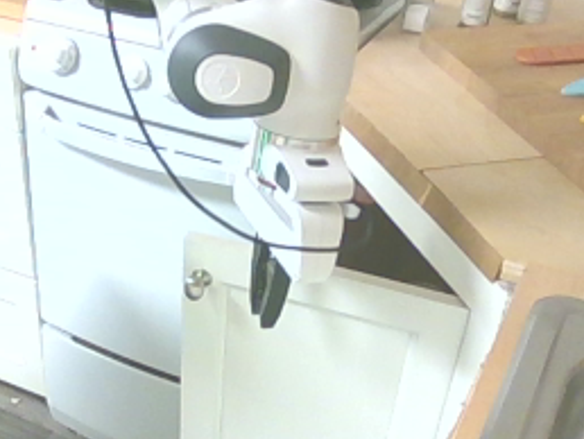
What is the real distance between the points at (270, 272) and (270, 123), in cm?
16.2
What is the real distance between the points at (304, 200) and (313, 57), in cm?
12.7
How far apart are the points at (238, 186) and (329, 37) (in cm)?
23.0
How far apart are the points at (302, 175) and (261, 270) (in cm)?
16.6
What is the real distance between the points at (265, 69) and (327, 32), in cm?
6.5
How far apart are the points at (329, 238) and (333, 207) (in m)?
0.030
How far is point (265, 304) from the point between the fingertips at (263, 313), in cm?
3.3
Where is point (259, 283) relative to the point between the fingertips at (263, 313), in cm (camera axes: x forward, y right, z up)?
-1.1, -0.6, 3.2
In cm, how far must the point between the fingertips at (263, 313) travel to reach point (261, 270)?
5.0
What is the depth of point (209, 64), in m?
0.782
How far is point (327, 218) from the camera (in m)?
0.830
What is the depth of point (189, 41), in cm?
78.3
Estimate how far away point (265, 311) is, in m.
0.956
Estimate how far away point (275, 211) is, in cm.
89.4
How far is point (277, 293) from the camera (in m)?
0.943
